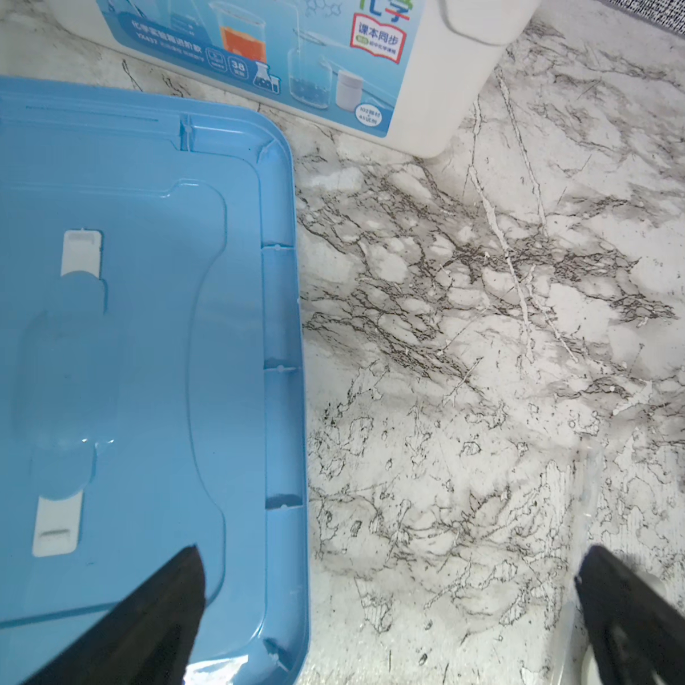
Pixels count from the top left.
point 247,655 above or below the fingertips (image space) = below
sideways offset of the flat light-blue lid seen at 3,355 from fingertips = 203 millimeters to the left
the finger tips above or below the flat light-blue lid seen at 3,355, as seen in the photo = below
